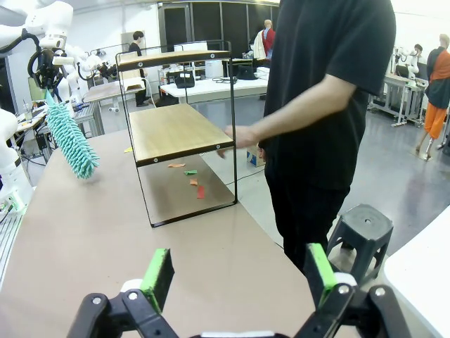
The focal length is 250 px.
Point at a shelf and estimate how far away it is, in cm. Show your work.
Pixel: (172, 130)
Endpoints: (131, 140), (212, 123)
Size in the image = sqrt((212 - 131)^2 + (140 - 123)^2) = 83 px
Actual size: about 20.4 cm
Depth = focal length * actual size / size in the image = 250 * 20.4 / 83 = 61.4 cm
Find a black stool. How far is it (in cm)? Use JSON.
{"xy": [362, 224], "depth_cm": 108.1}
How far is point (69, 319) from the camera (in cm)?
32.8
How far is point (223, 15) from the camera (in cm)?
638.0
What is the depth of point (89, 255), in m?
0.464
